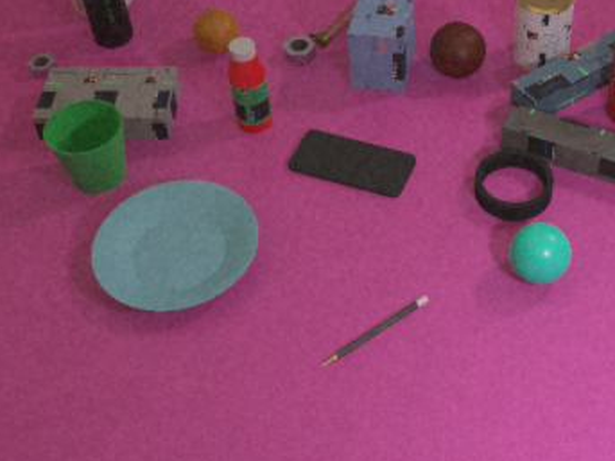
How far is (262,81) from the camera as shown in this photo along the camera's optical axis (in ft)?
4.238

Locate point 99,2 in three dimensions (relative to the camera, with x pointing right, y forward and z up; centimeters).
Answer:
(-27.2, 140.7, 29.9)

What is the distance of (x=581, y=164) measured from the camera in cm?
123.7

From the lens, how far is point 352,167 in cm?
128.2

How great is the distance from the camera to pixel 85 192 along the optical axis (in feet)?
4.289

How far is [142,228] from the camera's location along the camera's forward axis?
1256mm

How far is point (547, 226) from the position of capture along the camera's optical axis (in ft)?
3.692

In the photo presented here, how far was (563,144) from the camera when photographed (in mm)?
1230

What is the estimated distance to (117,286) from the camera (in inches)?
46.98

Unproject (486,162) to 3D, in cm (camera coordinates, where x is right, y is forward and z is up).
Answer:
(21.2, 124.5, 8.0)

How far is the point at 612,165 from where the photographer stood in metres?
1.214

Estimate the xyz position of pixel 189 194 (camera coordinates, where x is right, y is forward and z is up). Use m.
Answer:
(-0.138, 1.269, 0.043)
